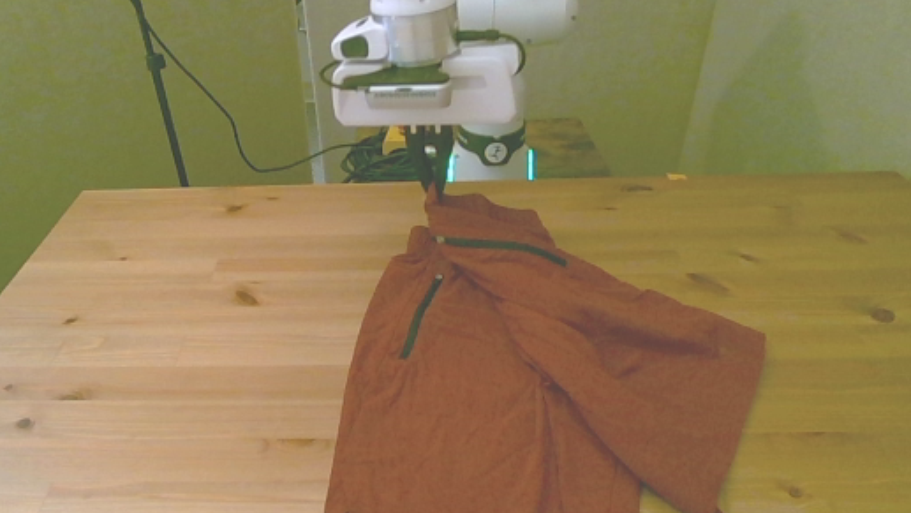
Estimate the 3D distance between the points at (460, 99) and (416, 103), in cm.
4.8
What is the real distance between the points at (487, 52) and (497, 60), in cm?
1.6
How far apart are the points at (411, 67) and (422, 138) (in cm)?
9.1
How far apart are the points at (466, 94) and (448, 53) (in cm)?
4.7
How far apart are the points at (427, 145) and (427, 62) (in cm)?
10.2
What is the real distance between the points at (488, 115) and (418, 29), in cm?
12.0
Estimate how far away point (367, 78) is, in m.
0.74
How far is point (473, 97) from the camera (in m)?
0.72
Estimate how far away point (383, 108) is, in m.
0.75
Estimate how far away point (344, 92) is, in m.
0.75
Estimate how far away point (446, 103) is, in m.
0.73
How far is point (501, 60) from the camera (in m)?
0.69
